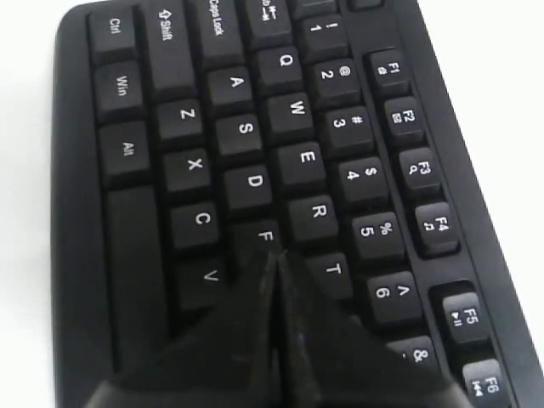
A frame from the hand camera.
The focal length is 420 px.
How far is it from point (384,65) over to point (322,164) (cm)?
4.3 cm.
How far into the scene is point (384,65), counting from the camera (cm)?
14.8 cm.
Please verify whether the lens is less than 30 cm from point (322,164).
Yes.
